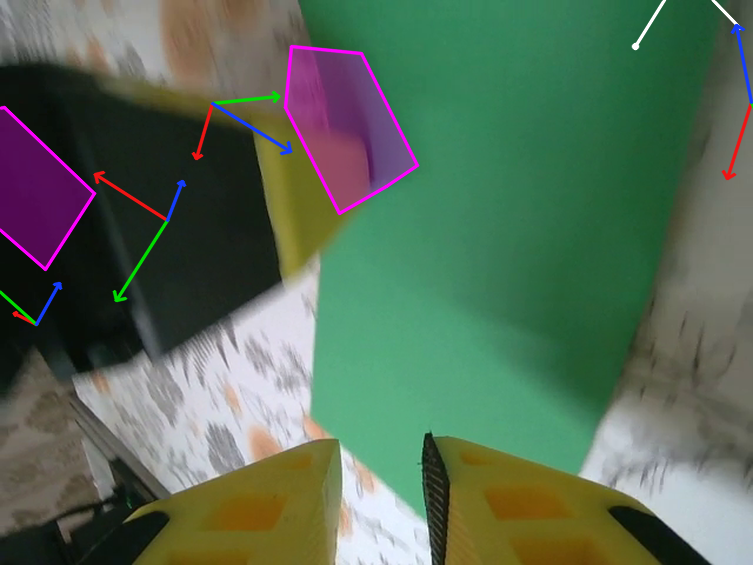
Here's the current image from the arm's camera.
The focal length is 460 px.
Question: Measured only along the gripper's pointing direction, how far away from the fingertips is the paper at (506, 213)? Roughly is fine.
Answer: Approx. 29mm

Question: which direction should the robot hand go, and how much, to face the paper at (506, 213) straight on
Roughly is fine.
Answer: Right: 27mm / up: 42mm

